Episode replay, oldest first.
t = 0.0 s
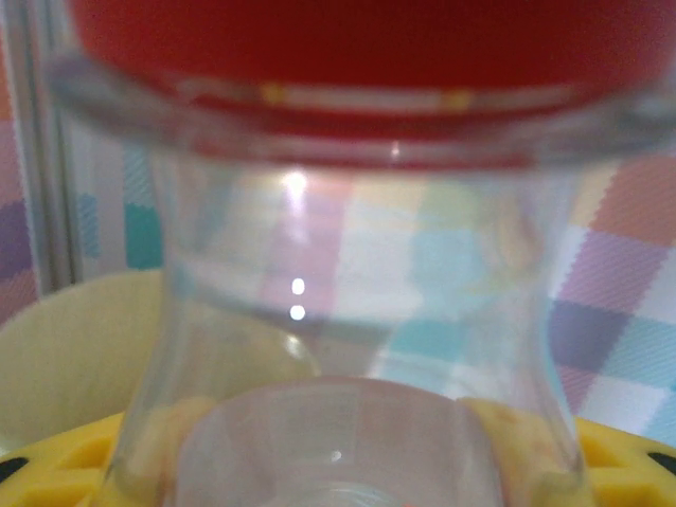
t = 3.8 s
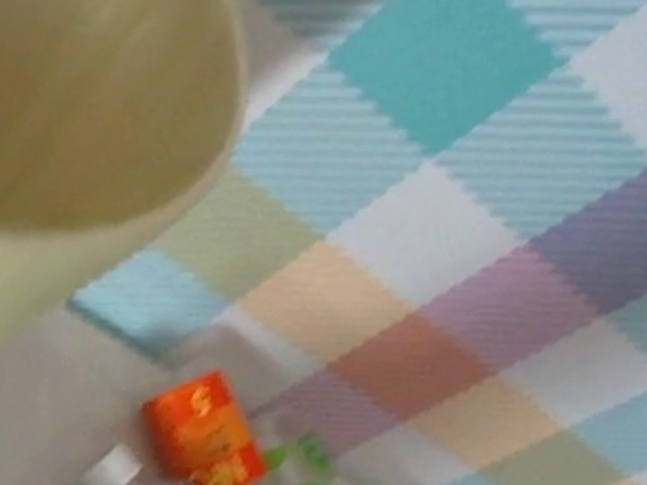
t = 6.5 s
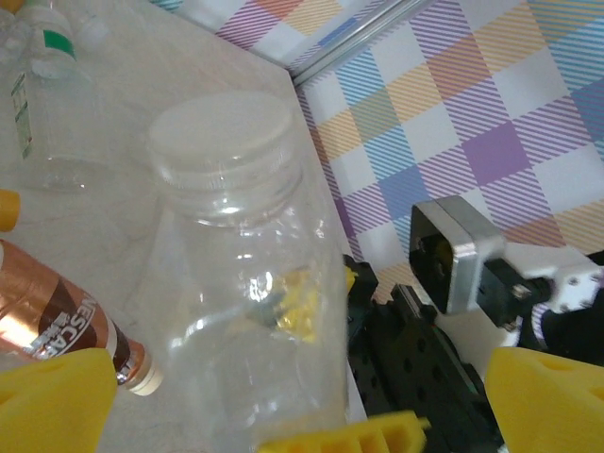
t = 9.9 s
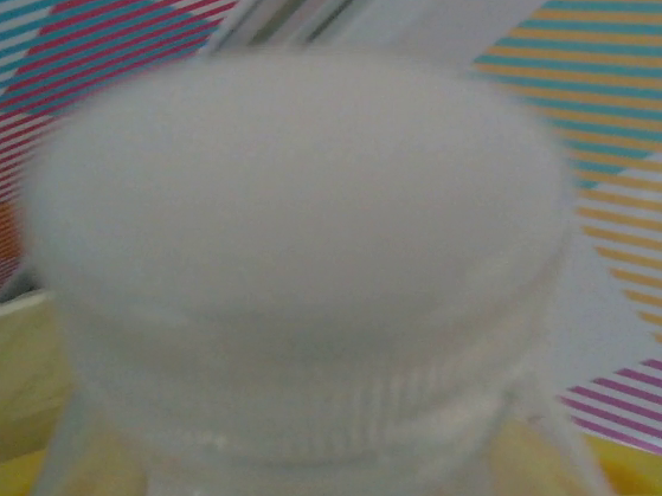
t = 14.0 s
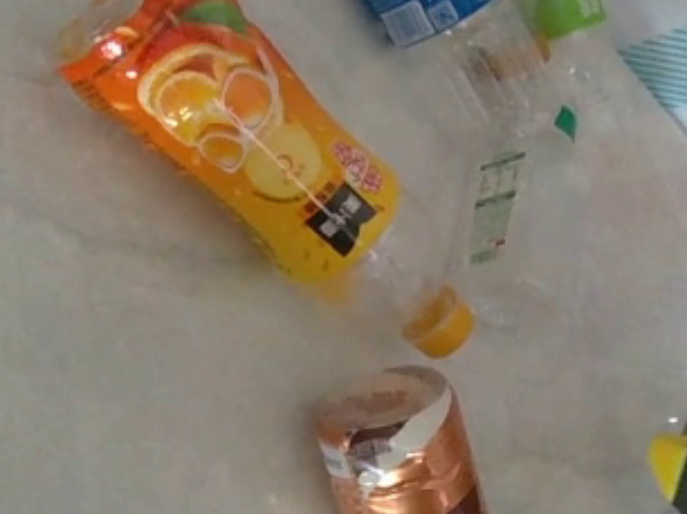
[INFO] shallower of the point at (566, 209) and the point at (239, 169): point at (239, 169)
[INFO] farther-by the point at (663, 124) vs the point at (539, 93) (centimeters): 21.4
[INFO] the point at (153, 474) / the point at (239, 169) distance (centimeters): 11.4
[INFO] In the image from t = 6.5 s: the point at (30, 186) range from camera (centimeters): 31.1
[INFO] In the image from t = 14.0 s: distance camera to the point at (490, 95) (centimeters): 51.3
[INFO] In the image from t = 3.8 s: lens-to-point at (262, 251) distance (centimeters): 55.3
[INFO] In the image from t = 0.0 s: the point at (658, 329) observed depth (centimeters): 48.1
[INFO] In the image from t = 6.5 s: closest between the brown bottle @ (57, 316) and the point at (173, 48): brown bottle @ (57, 316)
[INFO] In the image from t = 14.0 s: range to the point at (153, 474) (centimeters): 32.8
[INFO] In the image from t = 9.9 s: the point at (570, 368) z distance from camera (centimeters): 24.8
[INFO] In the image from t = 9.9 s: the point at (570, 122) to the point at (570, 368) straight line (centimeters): 12.8
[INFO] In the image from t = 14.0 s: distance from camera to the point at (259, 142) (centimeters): 32.0
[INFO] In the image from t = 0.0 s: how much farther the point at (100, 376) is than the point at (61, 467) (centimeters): 36.9
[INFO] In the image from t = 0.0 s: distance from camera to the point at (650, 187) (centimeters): 42.2
